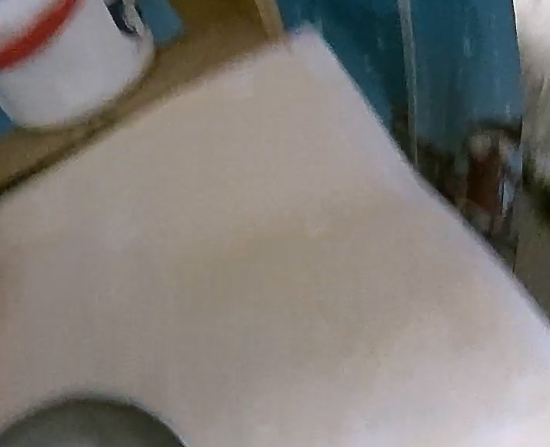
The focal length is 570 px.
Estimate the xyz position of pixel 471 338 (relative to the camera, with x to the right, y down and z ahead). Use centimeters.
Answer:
(9.0, 4.8, 24.6)

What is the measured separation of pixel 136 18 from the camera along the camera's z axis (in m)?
0.335

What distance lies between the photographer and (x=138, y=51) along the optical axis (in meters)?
0.340

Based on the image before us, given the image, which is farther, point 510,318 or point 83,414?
point 510,318

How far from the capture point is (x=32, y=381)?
29.0 cm

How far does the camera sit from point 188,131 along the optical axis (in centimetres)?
34.7

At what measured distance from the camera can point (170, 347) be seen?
28.3cm

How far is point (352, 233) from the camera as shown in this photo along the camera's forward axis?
30.7 cm

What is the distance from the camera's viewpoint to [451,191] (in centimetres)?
60.4

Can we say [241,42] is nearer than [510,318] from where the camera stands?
No

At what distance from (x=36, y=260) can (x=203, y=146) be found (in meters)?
0.135

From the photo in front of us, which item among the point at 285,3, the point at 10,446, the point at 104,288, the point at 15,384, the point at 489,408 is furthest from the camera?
the point at 285,3

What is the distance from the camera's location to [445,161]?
57.9cm

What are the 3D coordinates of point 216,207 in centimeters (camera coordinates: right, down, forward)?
(-3.5, -1.0, 34.6)

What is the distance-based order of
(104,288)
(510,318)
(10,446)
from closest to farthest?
(10,446)
(510,318)
(104,288)

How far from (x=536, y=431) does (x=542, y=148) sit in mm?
959

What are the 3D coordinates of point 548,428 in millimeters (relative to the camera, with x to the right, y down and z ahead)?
(116, 77, 207)

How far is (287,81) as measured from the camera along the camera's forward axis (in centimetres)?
32.5

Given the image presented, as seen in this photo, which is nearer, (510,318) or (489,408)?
(489,408)

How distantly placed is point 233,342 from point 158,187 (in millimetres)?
128

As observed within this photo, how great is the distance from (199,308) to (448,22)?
31.6 centimetres

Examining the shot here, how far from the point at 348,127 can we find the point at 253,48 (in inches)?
3.11

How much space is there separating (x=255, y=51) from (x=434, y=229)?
151 mm
